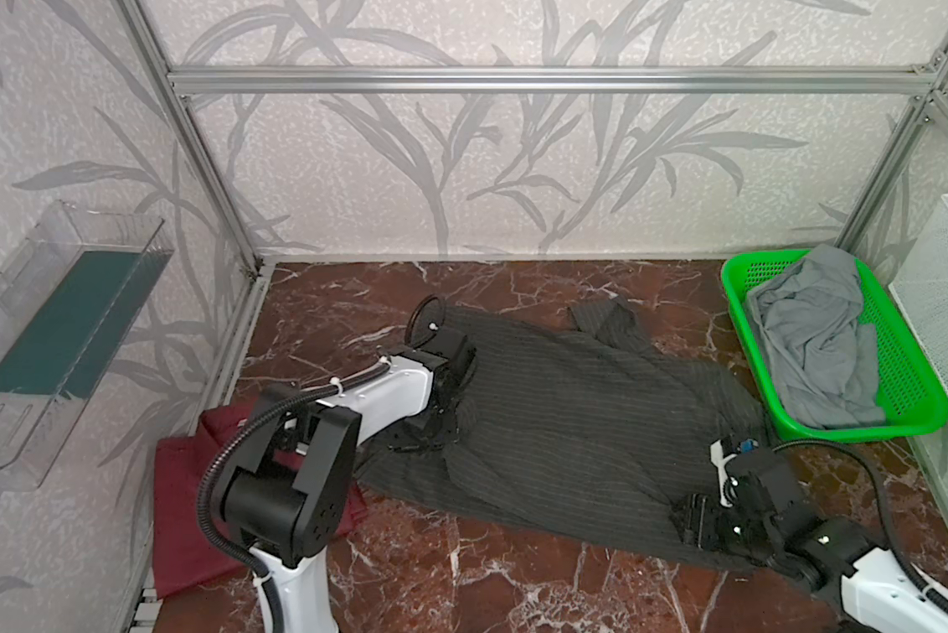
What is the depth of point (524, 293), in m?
1.198
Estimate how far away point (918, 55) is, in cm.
96.1
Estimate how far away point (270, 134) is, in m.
1.067
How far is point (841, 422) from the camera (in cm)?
98.1
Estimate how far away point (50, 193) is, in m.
0.760
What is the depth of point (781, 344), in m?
1.064
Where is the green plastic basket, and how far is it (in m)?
(914, 398), 0.971 m
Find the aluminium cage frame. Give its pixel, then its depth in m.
(182, 85), 0.964 m
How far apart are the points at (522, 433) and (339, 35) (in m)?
0.679
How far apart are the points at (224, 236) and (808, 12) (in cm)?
108.2
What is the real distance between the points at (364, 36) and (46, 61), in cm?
40.6
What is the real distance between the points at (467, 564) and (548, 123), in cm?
71.8
